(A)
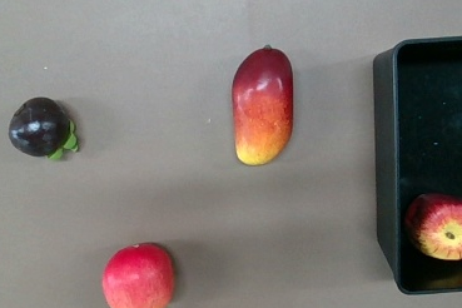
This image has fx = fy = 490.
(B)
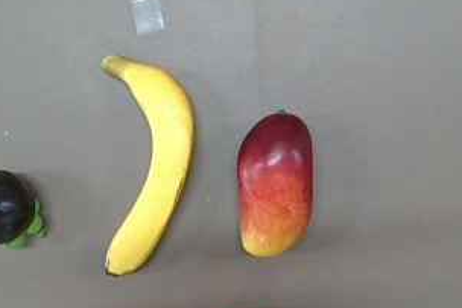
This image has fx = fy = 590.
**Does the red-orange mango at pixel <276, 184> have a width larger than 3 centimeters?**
Yes.

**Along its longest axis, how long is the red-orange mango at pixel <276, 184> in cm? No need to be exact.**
12

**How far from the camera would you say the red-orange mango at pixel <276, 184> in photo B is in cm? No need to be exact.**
47

